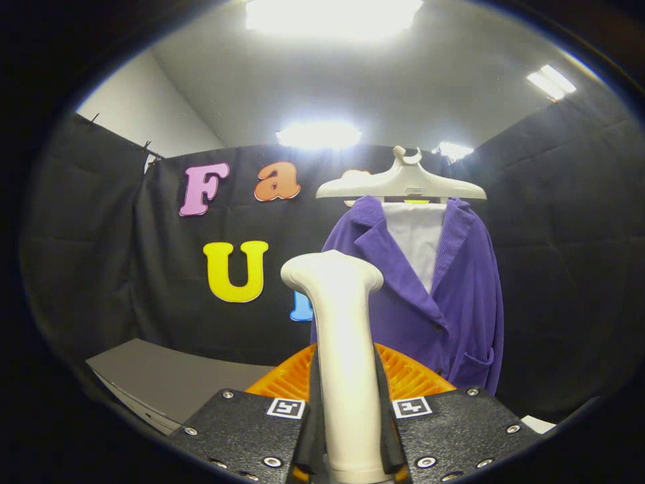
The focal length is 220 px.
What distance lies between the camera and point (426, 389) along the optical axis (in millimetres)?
65

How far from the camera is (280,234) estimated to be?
102.1 centimetres

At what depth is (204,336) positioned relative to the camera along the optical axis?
2.784 feet

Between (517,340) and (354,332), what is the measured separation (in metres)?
0.93

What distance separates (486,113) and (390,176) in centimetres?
291.3

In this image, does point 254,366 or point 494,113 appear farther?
point 494,113

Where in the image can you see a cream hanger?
[402, 183]

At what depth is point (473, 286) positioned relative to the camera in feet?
1.12

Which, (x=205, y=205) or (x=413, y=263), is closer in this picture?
(x=413, y=263)

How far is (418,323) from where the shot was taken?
344mm

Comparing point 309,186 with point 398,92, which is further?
point 398,92

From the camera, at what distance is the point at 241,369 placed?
42.5cm

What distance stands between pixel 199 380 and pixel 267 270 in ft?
2.22

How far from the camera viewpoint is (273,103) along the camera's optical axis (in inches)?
80.26

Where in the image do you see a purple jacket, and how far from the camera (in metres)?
(450, 296), 0.348 metres

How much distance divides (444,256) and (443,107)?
2762 mm

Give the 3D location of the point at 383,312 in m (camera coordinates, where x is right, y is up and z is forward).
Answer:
(0.107, -0.145, 0.361)

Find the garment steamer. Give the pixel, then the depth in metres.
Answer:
(342,349), 0.106 metres

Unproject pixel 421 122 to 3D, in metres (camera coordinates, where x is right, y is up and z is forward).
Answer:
(1.267, 1.891, 2.335)

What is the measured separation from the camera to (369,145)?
3.794ft
